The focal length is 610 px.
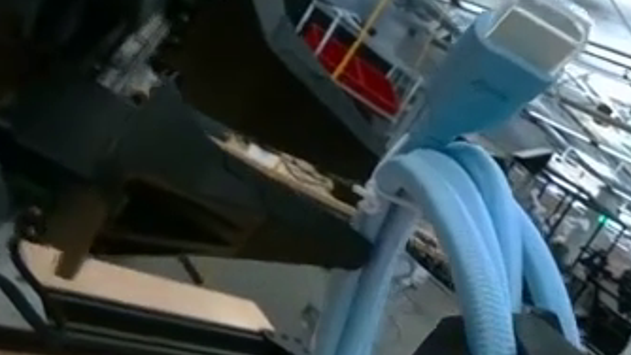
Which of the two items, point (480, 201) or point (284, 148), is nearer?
point (480, 201)

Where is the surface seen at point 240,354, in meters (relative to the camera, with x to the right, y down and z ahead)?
(-0.074, 0.179, 0.626)

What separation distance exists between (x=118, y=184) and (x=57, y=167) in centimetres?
1.3

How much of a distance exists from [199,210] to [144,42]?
4.8cm

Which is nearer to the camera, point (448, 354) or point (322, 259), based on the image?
point (448, 354)

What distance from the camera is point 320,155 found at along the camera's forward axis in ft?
0.688

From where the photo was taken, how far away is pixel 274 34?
0.194 metres

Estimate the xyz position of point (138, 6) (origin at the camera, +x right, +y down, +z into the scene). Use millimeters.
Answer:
(-41, -41, 161)

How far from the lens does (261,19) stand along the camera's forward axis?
0.191m

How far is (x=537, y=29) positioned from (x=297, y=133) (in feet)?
0.354

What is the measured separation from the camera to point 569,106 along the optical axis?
16.813ft

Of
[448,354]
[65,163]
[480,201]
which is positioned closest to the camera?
[448,354]

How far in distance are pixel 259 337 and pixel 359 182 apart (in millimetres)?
503

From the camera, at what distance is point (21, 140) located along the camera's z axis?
0.485 ft

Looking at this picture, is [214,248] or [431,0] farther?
[431,0]

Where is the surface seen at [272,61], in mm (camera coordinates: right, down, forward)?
(-12, -35, 195)

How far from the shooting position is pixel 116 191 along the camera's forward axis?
15.3 cm

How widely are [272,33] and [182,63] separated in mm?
32

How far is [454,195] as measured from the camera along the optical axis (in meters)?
0.100

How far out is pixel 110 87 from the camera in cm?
16.2

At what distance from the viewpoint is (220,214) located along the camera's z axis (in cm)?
16.5

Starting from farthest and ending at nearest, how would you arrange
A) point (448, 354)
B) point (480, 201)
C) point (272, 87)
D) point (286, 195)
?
point (272, 87)
point (286, 195)
point (480, 201)
point (448, 354)
